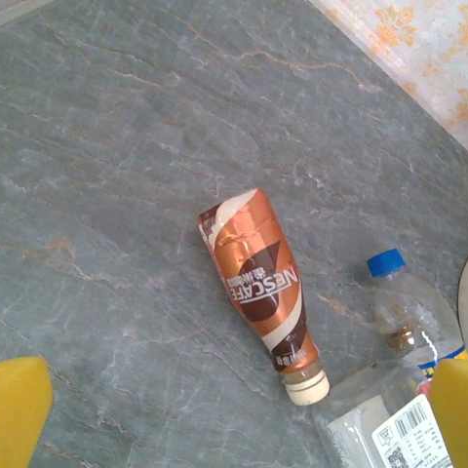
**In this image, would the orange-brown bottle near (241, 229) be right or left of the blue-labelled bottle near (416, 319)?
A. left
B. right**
A. left

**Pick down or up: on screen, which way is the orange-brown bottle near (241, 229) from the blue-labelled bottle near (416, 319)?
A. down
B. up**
B. up

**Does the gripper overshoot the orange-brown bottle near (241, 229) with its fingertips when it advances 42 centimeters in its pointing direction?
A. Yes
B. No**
A. Yes

